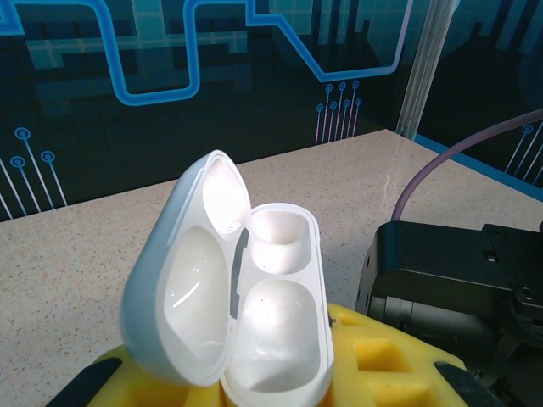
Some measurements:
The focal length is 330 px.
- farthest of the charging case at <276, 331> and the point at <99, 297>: point at <99, 297>
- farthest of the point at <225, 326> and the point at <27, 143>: point at <27, 143>
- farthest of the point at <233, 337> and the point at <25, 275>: point at <25, 275>
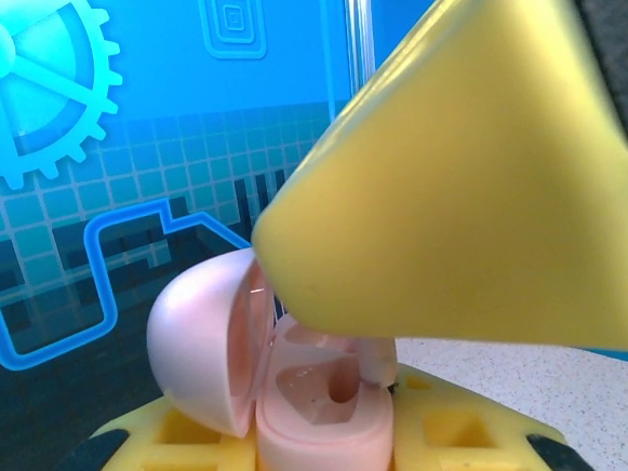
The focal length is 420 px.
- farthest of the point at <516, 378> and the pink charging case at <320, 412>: point at <516, 378>
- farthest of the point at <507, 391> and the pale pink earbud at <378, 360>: point at <507, 391>
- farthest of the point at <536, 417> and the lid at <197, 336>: point at <536, 417>
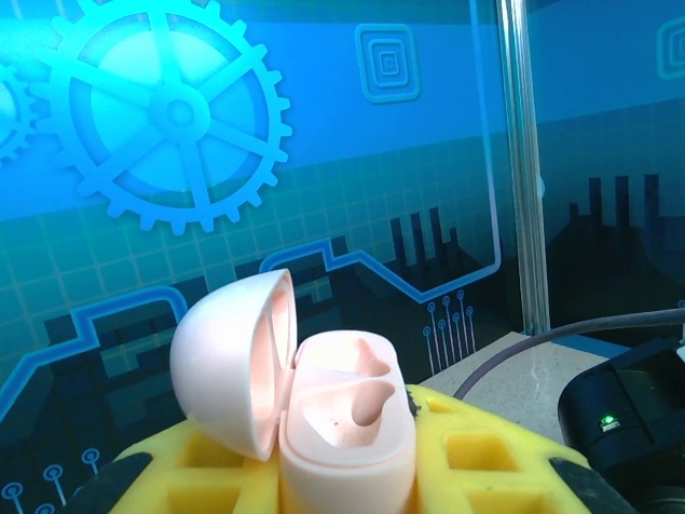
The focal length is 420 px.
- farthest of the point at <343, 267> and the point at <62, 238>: point at <343, 267>
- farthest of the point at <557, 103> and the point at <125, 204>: point at <557, 103>
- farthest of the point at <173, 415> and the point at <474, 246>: point at <474, 246>
